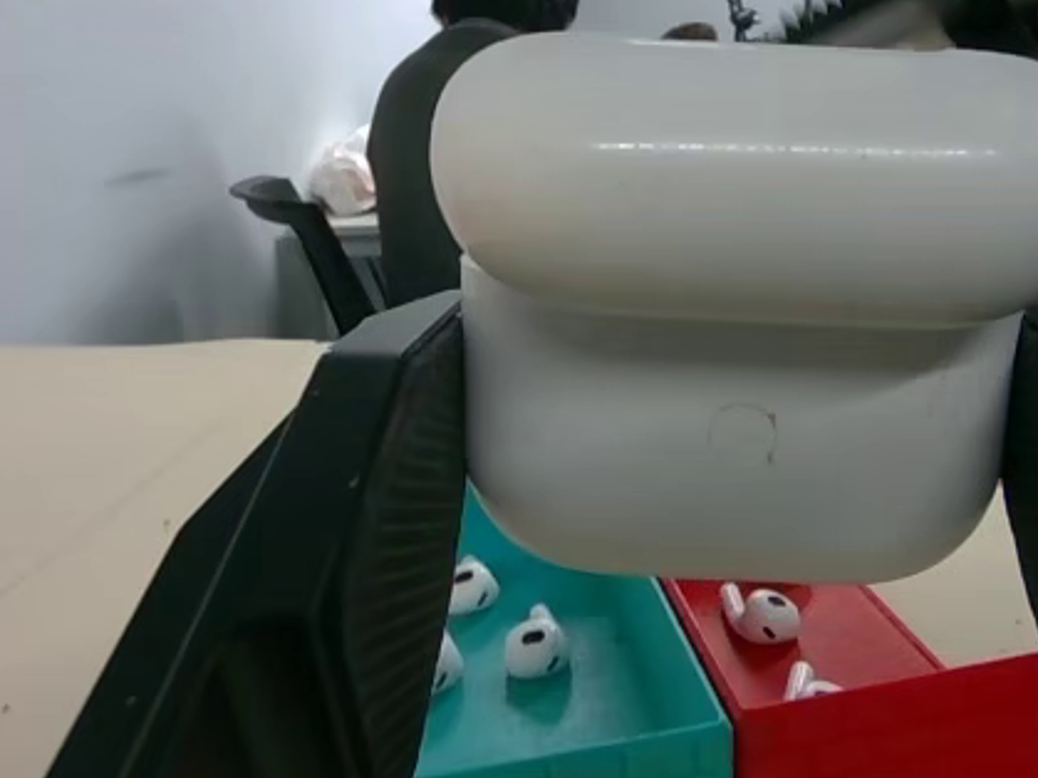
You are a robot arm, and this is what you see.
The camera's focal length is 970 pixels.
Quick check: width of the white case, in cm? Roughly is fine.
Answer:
5 centimeters wide.
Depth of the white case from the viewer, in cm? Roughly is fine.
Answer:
Maybe 8 centimeters.
